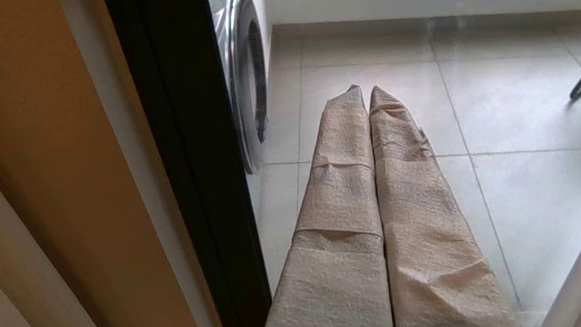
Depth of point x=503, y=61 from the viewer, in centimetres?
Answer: 191.2 cm
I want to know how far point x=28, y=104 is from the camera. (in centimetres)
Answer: 56.4 cm
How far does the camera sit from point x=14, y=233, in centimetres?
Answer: 64.1 cm
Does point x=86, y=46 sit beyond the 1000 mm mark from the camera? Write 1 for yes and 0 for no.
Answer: 0
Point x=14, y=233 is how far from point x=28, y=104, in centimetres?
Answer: 17.6 cm
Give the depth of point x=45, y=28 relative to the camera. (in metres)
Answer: 0.499 m
